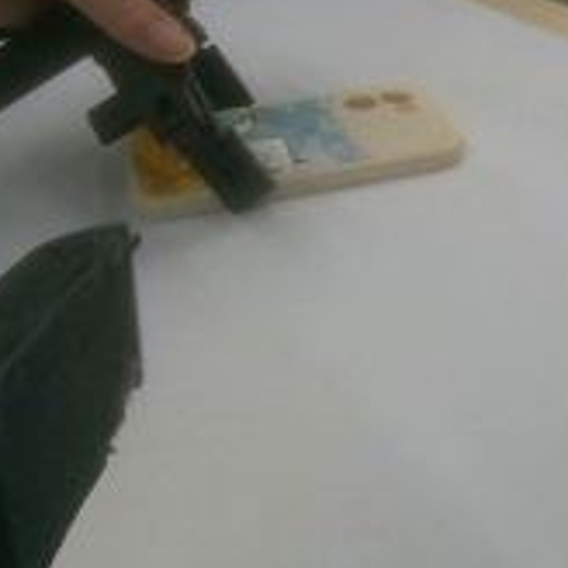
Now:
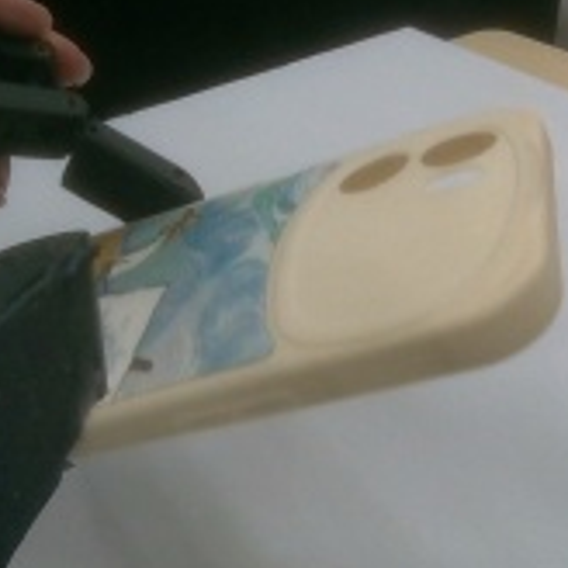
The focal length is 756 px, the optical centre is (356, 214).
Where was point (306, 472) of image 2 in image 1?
[252, 295]
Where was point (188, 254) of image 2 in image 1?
moved
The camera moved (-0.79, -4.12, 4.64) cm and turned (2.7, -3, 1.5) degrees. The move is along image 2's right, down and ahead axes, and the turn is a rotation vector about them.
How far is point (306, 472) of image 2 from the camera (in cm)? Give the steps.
In image 1: (252, 295)
Lens distortion: small
Corrected for the turn = (252, 295) rotated by (-2.7, 3, -1.5) degrees = (294, 333)
Shift in y = 333 − 472 = -139 px
Pixels from centre = 333 − 214 = 119 px
Depth = (focal length × move down − pixels from centre × move ahead) / shift = (756 × (-4.12) − 119 × 4.64) / (-139) = (-3114.72 − 552.16) / (-139) = -3666.88 / (-139) = 26.4 cm
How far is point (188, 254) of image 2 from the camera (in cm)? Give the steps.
In image 1: it moved, so can't triangulate
Estimated depth ≈ 18.5 cm
